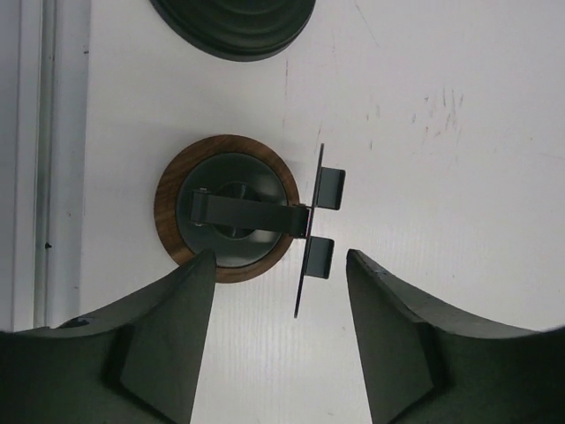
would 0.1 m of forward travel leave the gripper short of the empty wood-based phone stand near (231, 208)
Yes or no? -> no
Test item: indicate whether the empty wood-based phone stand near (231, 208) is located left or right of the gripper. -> left
